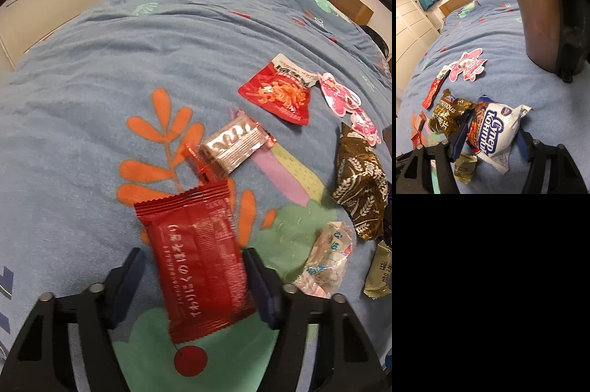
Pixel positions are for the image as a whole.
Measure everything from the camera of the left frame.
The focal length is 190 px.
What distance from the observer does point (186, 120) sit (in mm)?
118

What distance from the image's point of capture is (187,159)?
112mm

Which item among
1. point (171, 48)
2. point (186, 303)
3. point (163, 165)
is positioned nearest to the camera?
point (186, 303)

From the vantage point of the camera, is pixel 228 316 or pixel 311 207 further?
pixel 311 207

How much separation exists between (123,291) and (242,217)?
7.7 centimetres

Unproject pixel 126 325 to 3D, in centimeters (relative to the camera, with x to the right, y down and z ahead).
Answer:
(-4.1, 7.6, 8.4)

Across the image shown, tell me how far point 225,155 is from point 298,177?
6.0cm

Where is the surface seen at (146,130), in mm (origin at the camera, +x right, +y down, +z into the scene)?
(-32, -43, 114)

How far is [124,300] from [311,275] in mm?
107

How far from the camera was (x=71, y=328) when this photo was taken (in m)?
0.075

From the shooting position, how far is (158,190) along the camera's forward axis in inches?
4.15

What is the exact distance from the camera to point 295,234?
10.9 centimetres

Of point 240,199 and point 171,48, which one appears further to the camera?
point 171,48

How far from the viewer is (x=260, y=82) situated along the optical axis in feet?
0.464

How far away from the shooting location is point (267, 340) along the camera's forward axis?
0.086 meters

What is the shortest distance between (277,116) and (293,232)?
0.090 meters

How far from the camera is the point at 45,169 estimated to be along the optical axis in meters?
0.103
